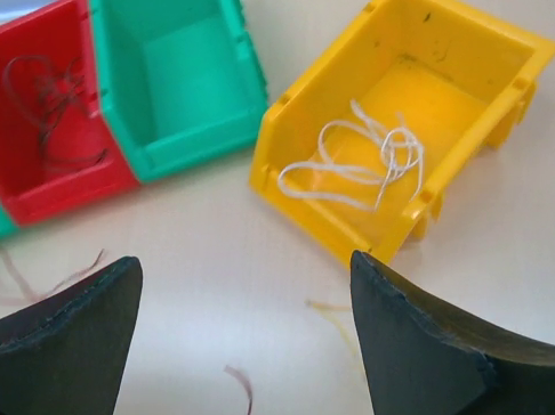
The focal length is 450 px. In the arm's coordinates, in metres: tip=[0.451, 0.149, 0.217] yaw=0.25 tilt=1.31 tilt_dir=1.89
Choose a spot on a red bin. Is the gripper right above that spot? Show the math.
Red bin: at (48, 156)
Spot straight below the gripper: (327, 340)
Offset right in the image ≈ -0.259 m
Offset up in the image ≈ 0.184 m
Image right, in the arm's axes = (cos(yaw), sin(yaw)) = (cos(0.25), sin(0.25)) = (0.969, 0.247)
Image up, in the arm's axes = (-sin(yaw), cos(yaw)) = (-0.247, 0.969)
Move = offset right * image right + offset up * image up = -0.259 * (0.969, 0.247) + 0.184 * (-0.247, 0.969) = (-0.296, 0.114) m
Goal = tip + move = (0.451, 0.149) + (-0.296, 0.114) = (0.155, 0.263) m
Length of the move = sqrt((-0.296)^2 + 0.114^2) = 0.317 m
Lined up (within 0.02 m)? 0.317 >= 0.02, so no
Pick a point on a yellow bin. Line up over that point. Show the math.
Yellow bin: at (429, 65)
Spot straight below the gripper: (327, 340)
Offset right in the image ≈ 0.099 m
Offset up in the image ≈ 0.203 m
Image right, in the arm's axes = (cos(yaw), sin(yaw)) = (cos(0.25), sin(0.25)) = (0.969, 0.247)
Image up, in the arm's axes = (-sin(yaw), cos(yaw)) = (-0.247, 0.969)
Move = offset right * image right + offset up * image up = 0.099 * (0.969, 0.247) + 0.203 * (-0.247, 0.969) = (0.046, 0.221) m
Goal = tip + move = (0.451, 0.149) + (0.046, 0.221) = (0.497, 0.370) m
Length of the move = sqrt(0.046^2 + 0.221^2) = 0.226 m
Already lined up (within 0.02 m)? 0.226 >= 0.02, so no
